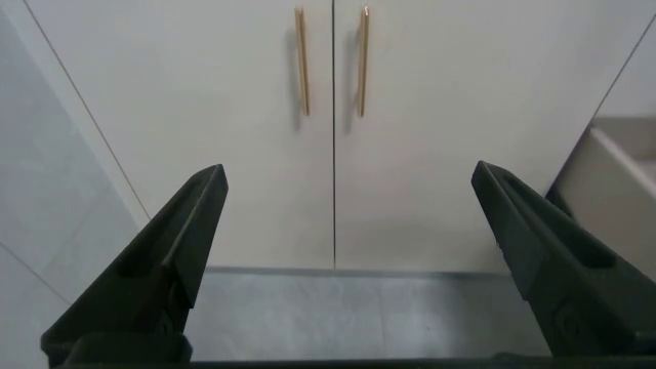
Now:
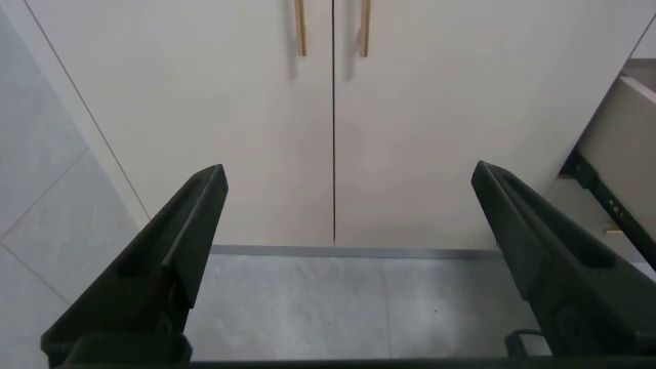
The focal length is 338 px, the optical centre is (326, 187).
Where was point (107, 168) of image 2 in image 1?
[127, 201]
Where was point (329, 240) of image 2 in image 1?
[329, 260]
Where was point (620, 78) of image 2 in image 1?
[590, 128]
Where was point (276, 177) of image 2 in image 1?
[281, 210]
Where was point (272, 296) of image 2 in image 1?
[276, 314]
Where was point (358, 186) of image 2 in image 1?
[356, 217]
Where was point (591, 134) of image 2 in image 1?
[567, 176]
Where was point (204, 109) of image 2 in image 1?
[218, 153]
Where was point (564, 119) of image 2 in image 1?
[541, 164]
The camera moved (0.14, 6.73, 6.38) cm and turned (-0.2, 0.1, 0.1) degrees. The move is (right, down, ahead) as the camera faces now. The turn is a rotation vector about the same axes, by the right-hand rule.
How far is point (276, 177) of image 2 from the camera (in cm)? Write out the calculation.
Same point in image 1: (281, 210)
Lens distortion: small
With the camera's turn undone = (281, 210) rotated by (0.2, -0.1, -0.1) degrees = (280, 209)
Disparity in y = 209 - 177 = 32 px
Pixels from centre = 209 - 187 = 22 px
Depth = (focal length · move down - pixels from centre · move ahead) / disparity = (338 · 6.73 - 22 · 6.38) / 32 = (2274.74 - 140.36) / 32 = 2134.38 / 32 = 66.7 cm
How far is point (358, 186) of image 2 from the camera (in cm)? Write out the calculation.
Same point in image 1: (356, 217)
Lens distortion: small
With the camera's turn undone = (356, 217) rotated by (0.2, -0.1, -0.1) degrees = (355, 216)
Disparity in y = 216 - 186 = 30 px
Pixels from centre = 216 - 187 = 29 px
Depth = (focal length · move down - pixels from centre · move ahead) / disparity = (338 · 6.73 - 29 · 6.38) / 30 = (2274.74 - 185.02) / 30 = 2089.72 / 30 = 69.7 cm
